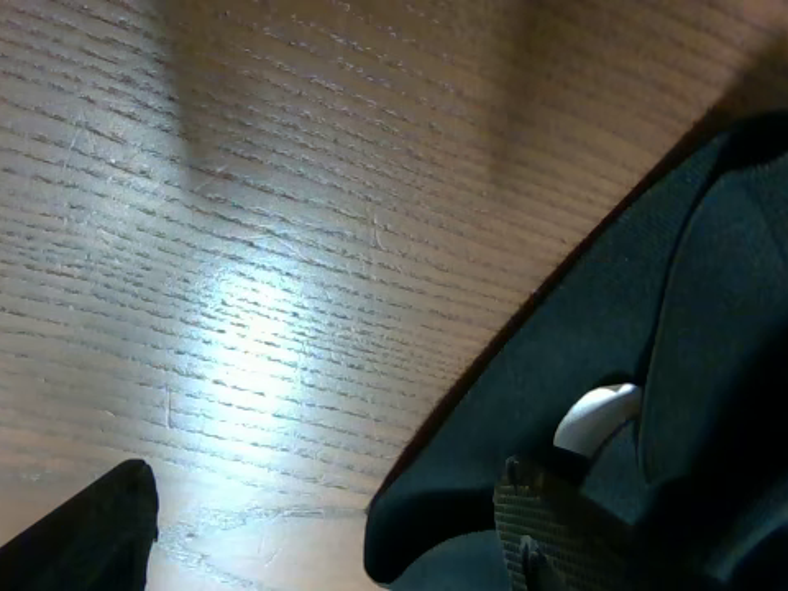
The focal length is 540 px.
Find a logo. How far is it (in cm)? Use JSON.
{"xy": [598, 416], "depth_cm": 16.4}
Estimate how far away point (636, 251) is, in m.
0.14
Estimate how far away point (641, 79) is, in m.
0.11
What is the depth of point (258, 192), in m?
0.12
